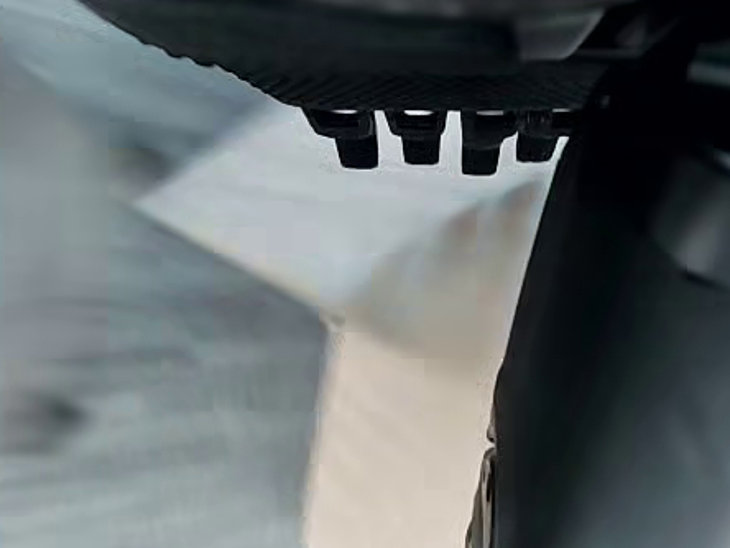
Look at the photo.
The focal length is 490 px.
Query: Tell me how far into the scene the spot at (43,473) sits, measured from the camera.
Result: about 27.2 in
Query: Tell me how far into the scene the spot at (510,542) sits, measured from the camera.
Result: about 2.6 in
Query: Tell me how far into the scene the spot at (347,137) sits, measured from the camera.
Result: about 6.8 in
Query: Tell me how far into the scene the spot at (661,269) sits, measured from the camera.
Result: about 1.7 in
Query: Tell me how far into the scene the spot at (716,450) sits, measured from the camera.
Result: about 1.9 in
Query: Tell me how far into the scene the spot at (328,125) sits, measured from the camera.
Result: about 6.0 in
